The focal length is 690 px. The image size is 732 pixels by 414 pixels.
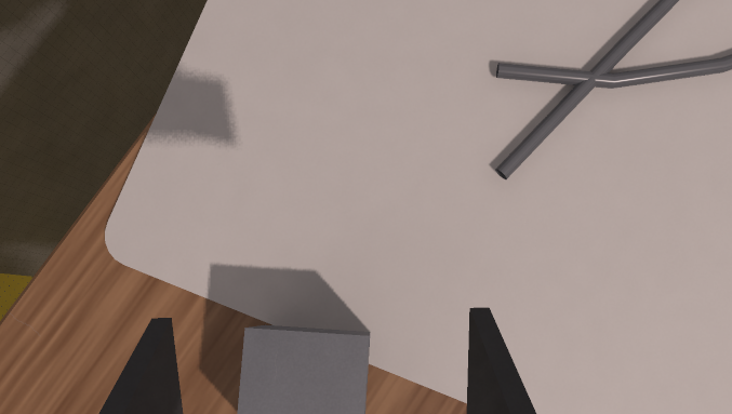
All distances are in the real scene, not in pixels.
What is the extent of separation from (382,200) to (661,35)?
124 millimetres

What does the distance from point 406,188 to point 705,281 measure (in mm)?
112

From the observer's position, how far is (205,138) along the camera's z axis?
0.846ft

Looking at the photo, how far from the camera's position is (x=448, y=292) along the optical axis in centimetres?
24.8

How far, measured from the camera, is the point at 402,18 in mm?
264

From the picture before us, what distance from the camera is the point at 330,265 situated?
250 millimetres

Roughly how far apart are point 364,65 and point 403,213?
59mm

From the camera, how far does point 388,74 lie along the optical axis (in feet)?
0.854

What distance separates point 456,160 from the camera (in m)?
0.255

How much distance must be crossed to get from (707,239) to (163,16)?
0.813m

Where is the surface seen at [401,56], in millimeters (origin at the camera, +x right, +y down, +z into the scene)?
(14, -57, 261)

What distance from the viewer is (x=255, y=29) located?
26.4 cm

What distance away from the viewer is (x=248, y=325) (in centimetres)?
24.9

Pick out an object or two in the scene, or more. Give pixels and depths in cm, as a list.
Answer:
- block (302, 394): 20.6 cm

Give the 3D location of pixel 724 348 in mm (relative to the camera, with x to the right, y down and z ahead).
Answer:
(126, 50, 243)
